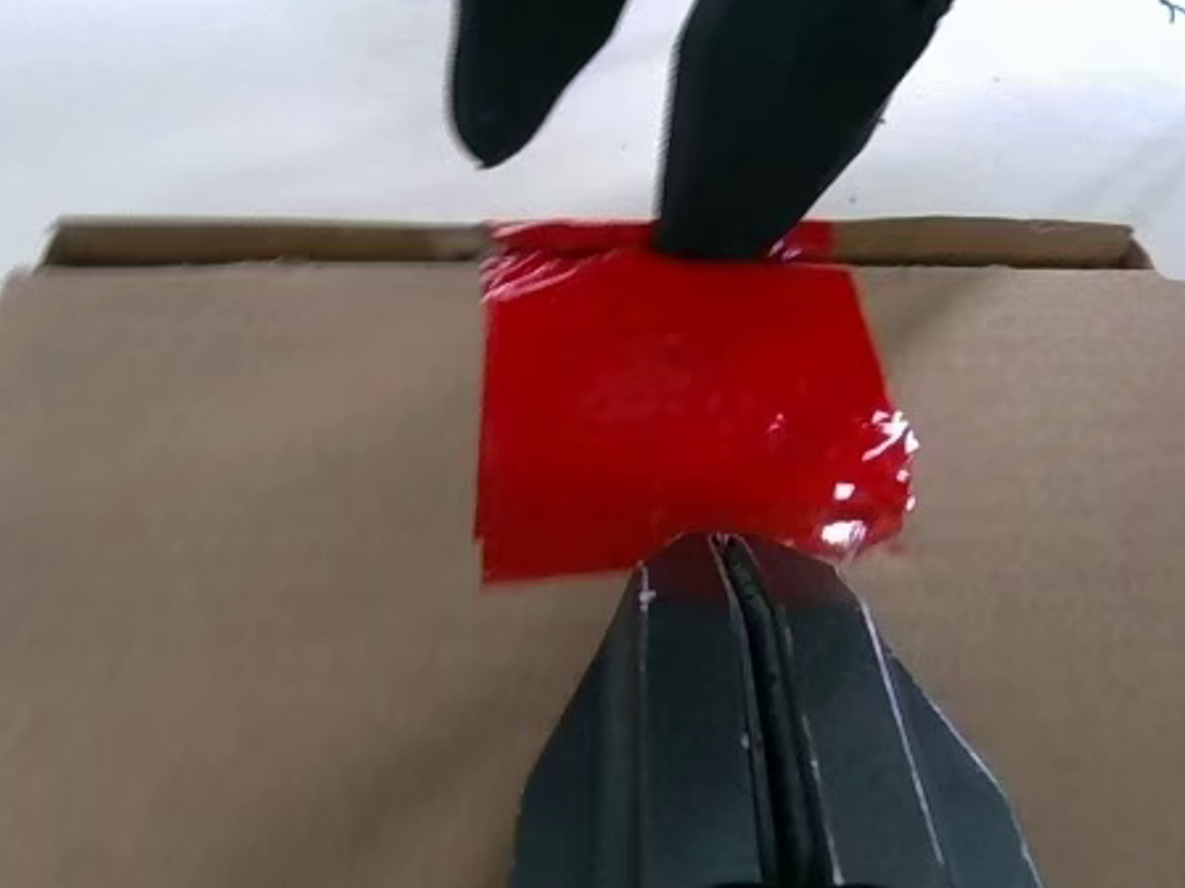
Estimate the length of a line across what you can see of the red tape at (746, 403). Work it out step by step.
Real size: about 4.5 cm
Edges: (485, 403), (890, 403)
Size in the image = 890 - 485 = 405 px
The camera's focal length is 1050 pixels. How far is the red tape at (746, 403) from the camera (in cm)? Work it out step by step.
Depth = focal length * real size / size in the image = 1050 * 4.5 / 405 = 11.7 cm
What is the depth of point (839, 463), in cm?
11.2
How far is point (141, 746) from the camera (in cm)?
9.0
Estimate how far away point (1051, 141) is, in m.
0.270
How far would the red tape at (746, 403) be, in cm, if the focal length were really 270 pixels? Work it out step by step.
Depth = focal length * real size / size in the image = 270 * 4.5 / 405 = 3.0 cm
